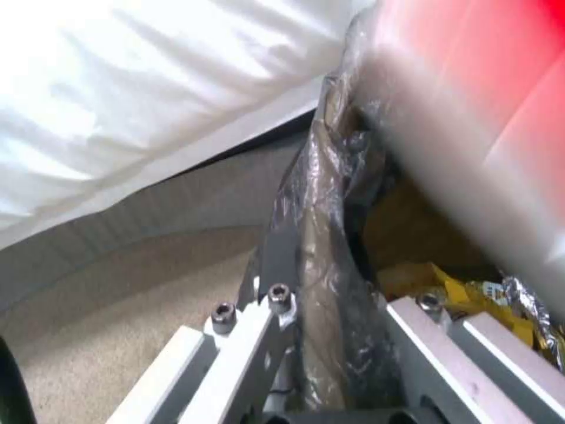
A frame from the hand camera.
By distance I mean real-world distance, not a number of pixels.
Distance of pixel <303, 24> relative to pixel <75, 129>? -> 29.1 centimeters
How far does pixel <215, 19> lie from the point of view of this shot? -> 31.8 centimeters
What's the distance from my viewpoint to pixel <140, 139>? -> 37.4 centimeters
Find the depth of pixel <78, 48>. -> 30.7 centimeters
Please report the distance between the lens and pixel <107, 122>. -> 35.2 centimeters
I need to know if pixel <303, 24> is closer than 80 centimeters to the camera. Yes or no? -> Yes
